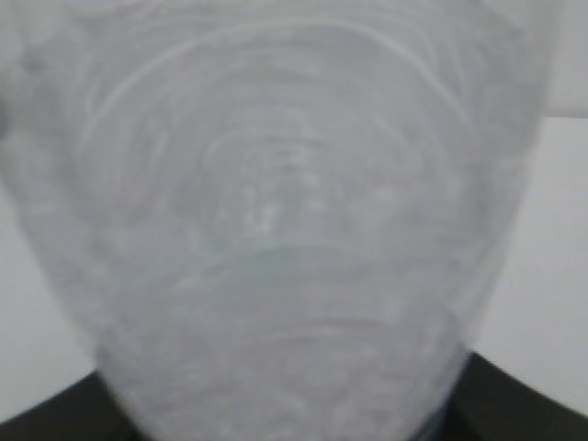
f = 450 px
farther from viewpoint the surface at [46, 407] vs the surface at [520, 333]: the surface at [520, 333]
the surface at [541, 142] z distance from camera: 41.4 cm
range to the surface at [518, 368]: 24.7 cm
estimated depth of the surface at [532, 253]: 31.2 cm
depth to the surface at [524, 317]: 27.2 cm
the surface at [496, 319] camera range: 27.2 cm
